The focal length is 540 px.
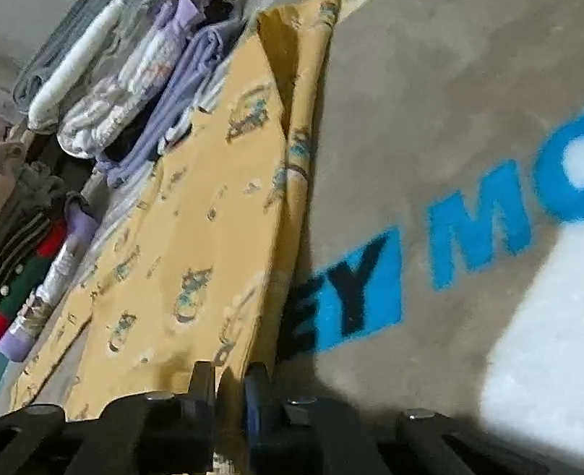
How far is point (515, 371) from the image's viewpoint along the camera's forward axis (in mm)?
103

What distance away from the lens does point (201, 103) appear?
48.3 centimetres

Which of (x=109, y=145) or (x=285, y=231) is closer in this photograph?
(x=285, y=231)

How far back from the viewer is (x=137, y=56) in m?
0.56

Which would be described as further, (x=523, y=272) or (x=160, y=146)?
(x=160, y=146)

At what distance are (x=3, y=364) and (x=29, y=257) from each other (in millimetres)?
843

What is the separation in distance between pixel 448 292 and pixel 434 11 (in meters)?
0.13

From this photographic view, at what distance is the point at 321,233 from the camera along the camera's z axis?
0.20 meters

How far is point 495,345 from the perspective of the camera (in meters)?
0.11

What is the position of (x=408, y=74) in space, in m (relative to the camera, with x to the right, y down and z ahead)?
(0.046, -0.063, 0.201)

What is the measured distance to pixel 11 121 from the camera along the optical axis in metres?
2.01

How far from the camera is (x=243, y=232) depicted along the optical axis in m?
0.22

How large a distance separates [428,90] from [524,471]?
0.14 meters

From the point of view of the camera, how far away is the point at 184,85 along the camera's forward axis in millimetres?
562

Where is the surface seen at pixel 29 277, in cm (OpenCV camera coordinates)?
(-32.7, 4.9, 61.8)

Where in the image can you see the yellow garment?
[191, 223]

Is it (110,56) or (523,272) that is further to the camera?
(110,56)

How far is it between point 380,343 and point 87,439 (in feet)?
0.28
